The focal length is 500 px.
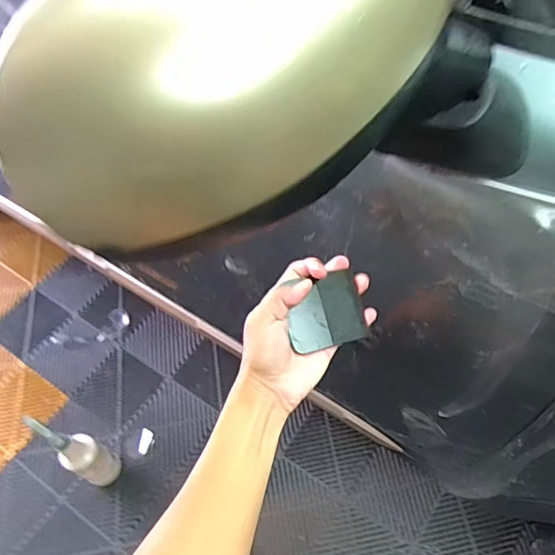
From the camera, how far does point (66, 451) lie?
1198mm

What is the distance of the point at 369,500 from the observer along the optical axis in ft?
4.136

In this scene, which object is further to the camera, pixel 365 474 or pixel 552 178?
pixel 365 474

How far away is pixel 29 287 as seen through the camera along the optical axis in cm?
189.1

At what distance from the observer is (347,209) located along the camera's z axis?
1.635ft

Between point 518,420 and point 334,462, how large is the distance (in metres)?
0.855

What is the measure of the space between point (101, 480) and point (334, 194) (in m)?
1.161

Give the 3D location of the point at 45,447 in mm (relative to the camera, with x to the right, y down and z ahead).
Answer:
(-668, 497, 1483)

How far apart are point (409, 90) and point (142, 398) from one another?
4.447 feet

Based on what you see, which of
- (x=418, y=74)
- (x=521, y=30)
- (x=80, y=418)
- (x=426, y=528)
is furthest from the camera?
(x=80, y=418)

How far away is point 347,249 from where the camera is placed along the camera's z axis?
52.9 centimetres

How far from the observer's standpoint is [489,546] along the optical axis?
45.34 inches

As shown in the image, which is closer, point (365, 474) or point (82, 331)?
point (365, 474)

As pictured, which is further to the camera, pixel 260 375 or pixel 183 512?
pixel 260 375

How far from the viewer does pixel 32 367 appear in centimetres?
164.1

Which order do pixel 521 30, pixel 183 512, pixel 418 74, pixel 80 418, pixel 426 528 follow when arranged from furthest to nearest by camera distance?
pixel 80 418, pixel 426 528, pixel 521 30, pixel 183 512, pixel 418 74

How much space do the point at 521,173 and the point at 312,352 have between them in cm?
22.3

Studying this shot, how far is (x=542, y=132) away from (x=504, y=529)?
1148mm

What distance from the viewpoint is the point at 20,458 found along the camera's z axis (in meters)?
1.435

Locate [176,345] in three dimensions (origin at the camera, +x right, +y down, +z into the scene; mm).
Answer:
(-304, 213, 1549)

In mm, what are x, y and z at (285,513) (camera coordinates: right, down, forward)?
(23, 619, 1261)

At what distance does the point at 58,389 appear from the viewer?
155.8 centimetres

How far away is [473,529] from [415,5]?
1267 mm
